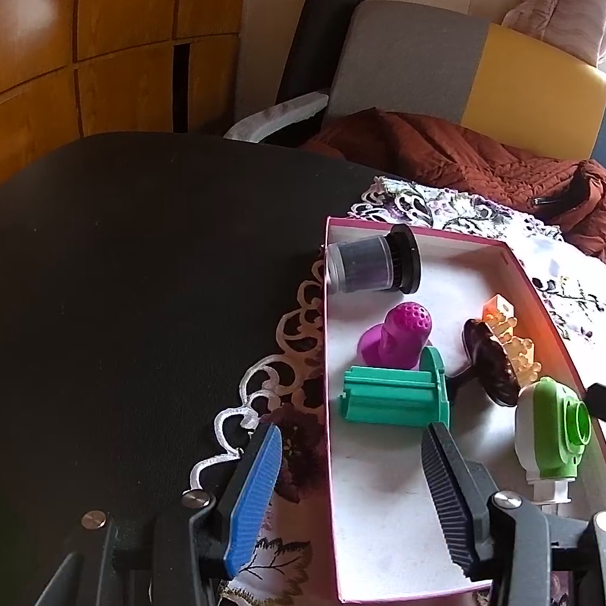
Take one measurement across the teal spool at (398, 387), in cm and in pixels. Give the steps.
Actual span ≈ 5.8 cm
Opposite edges: (343, 389), (446, 387)
Span in the image = √((446 − 343)² + (389 − 387)²) = 103 px
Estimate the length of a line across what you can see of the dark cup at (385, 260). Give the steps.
Actual span ≈ 7.1 cm
Opposite edges: (325, 267), (420, 257)
Span in the image = √((420 − 325)² + (267 − 257)²) = 96 px
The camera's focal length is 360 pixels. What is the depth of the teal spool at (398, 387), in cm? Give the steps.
Distance from the camera = focal length × actual span / span in the image = 360 × 5.8 / 103 = 20.3 cm
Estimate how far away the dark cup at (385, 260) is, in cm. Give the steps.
Distance from the camera = focal length × actual span / span in the image = 360 × 7.1 / 96 = 26.6 cm
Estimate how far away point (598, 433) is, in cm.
19.9
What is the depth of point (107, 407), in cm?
19.2
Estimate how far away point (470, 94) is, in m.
0.755
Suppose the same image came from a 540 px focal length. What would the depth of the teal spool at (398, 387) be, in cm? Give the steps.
Distance from the camera = focal length × actual span / span in the image = 540 × 5.8 / 103 = 30.4 cm
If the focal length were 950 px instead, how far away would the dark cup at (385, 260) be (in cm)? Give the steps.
Distance from the camera = focal length × actual span / span in the image = 950 × 7.1 / 96 = 70.3 cm
